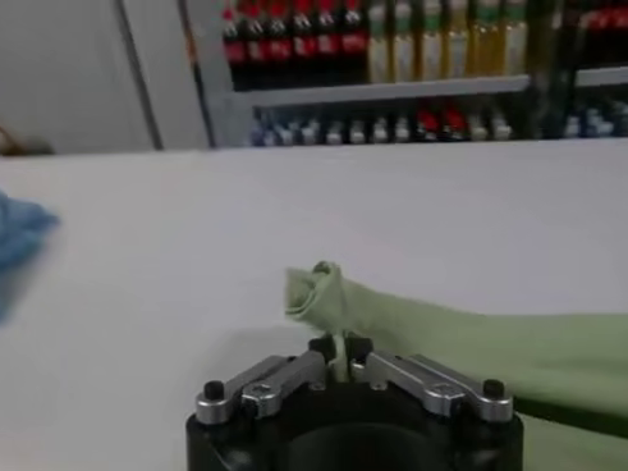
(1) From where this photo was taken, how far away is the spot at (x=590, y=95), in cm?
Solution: 133.3 cm
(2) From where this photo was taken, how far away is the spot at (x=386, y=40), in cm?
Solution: 119.5 cm
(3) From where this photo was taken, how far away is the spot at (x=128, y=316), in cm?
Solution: 34.2 cm
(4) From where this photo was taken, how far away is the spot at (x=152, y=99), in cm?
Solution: 208.4 cm
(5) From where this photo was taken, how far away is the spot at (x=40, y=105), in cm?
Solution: 223.5 cm
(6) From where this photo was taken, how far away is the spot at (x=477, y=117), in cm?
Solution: 137.0 cm
